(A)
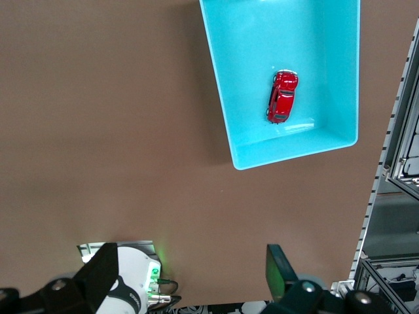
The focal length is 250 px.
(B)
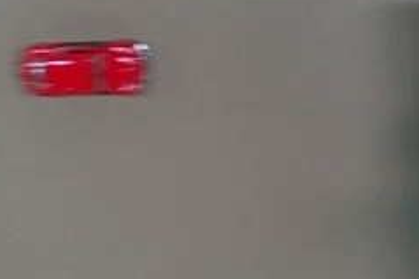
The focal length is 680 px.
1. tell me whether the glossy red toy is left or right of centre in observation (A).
Right
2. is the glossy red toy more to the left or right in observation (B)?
Left
